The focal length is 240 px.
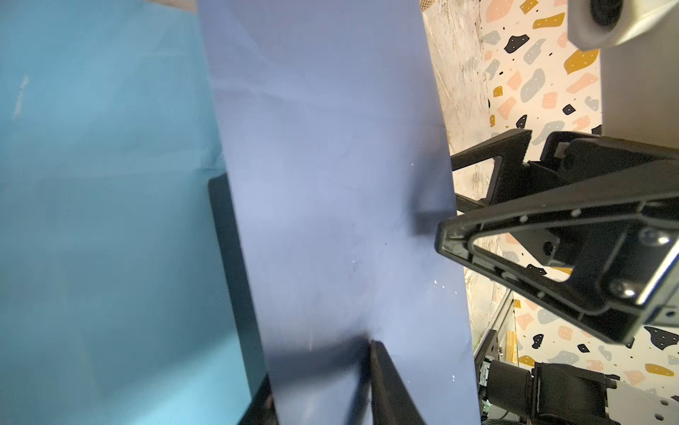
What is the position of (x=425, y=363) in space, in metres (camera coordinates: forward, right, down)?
(0.115, 0.044, 0.063)

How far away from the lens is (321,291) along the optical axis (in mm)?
77

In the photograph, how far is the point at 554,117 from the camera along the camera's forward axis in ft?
1.710

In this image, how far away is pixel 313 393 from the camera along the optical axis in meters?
0.075

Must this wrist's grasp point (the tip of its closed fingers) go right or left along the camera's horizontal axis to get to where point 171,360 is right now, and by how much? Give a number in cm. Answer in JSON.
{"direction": "left", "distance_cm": 7.4}

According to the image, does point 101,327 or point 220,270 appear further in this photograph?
point 220,270

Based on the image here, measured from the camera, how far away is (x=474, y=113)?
1.496 feet

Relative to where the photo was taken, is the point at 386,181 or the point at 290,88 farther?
the point at 386,181

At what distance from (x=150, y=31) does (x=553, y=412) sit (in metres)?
0.513

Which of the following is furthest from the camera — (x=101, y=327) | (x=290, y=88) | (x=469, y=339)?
(x=469, y=339)

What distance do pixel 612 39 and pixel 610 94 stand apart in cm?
2.2

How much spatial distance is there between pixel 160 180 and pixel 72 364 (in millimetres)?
72

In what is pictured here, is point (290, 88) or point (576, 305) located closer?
point (290, 88)

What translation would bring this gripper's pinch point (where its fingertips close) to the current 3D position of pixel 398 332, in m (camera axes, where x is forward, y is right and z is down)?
(0.008, 0.028, -0.008)

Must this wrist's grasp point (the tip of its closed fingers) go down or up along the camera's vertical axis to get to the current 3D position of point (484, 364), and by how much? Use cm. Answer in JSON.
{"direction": "down", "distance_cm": 16.3}

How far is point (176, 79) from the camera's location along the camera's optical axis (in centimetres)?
11.3

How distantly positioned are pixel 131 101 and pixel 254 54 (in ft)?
0.255

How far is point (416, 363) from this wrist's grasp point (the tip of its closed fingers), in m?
0.043

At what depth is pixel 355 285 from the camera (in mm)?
86

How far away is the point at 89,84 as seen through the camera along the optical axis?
9.3cm

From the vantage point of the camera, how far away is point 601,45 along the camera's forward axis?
0.365 feet

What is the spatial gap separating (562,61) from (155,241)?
75.5 cm

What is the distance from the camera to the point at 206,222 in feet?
0.396

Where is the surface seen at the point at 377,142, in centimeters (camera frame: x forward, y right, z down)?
(9.0, 1.6, -2.9)

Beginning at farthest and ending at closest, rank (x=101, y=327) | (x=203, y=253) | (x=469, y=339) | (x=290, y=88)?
1. (x=469, y=339)
2. (x=203, y=253)
3. (x=101, y=327)
4. (x=290, y=88)

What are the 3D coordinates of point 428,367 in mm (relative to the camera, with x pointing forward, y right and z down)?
(117, 46, 65)
